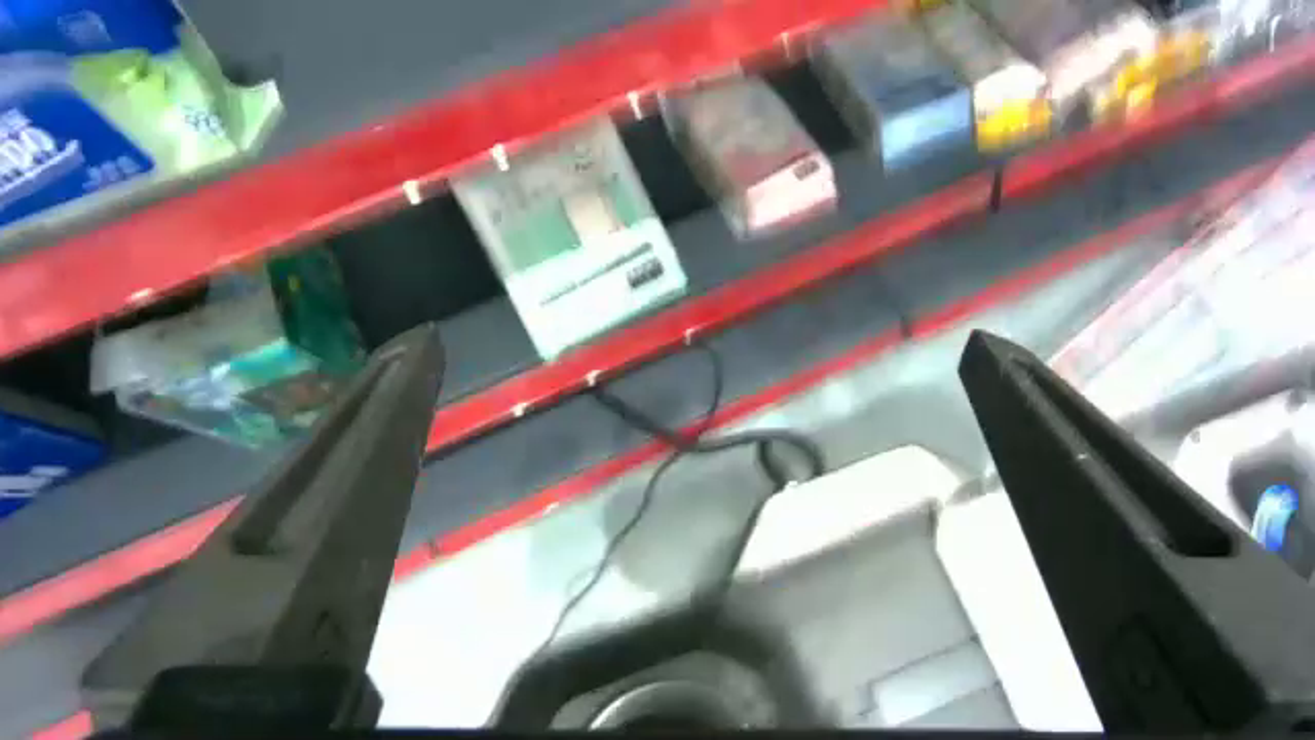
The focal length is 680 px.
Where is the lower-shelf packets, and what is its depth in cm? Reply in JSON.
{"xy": [576, 235], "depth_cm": 67.4}
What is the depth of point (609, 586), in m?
1.151
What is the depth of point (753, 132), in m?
0.752
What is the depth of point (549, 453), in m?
1.054
